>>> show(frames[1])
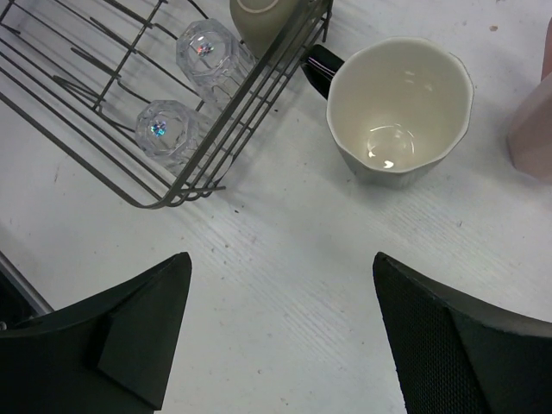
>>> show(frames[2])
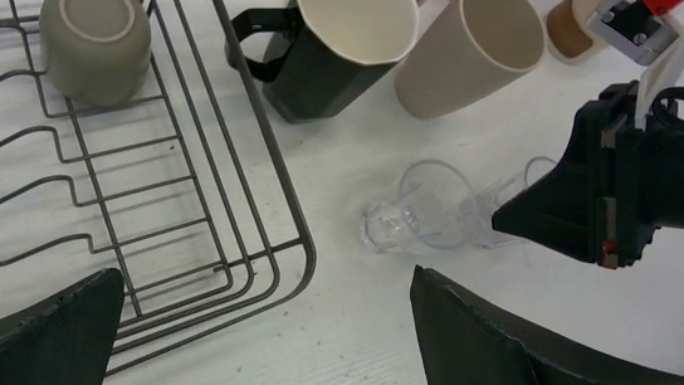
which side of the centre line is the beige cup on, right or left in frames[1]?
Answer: Right
